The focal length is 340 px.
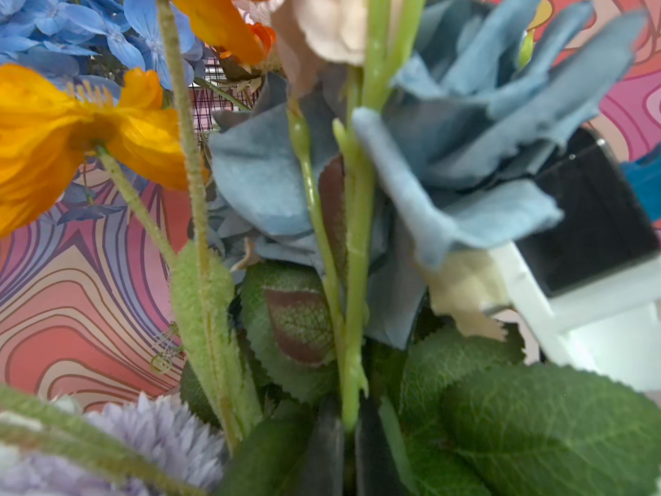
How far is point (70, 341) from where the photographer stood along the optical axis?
516 mm

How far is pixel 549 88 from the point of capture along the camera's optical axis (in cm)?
5.8

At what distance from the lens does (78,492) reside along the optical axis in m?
0.087

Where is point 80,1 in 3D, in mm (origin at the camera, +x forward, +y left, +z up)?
(190, 142, 132)

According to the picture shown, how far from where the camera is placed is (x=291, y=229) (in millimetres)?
80

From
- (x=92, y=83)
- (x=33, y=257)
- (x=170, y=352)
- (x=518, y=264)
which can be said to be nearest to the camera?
(x=518, y=264)

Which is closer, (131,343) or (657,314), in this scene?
(657,314)

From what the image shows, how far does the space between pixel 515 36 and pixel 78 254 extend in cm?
58.9

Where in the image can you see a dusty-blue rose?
[486,100]

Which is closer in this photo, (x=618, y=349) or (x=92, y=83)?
(x=618, y=349)

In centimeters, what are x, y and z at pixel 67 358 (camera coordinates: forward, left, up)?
(51.9, 38.2, -14.9)

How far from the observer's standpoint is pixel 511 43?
0.063 meters

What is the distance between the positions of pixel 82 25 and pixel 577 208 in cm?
24.3

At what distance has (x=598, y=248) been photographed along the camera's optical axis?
0.226 feet

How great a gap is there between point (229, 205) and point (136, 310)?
55.8cm

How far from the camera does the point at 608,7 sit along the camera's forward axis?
0.455 metres

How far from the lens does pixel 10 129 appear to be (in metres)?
0.082

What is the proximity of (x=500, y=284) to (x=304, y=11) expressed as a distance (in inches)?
2.72
